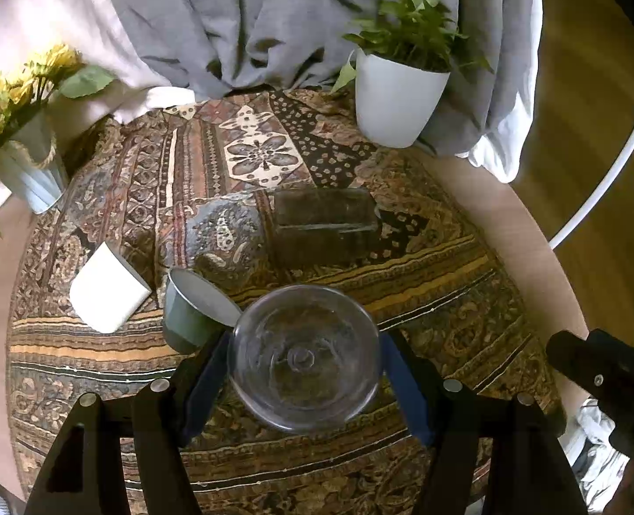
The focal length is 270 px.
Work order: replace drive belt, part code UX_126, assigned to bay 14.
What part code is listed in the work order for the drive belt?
The part code listed is UX_126.
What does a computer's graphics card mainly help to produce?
Images on the screen
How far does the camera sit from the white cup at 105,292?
17.2 cm
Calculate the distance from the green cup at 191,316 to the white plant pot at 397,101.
35.9 cm
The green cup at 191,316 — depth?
16.8 cm
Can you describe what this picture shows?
A gripper holds a clear round container above a table covered with a patterned cloth, with cups lying on it and plants around the back.
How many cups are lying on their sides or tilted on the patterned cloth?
Two
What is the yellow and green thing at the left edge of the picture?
Yellow flowers in a pot
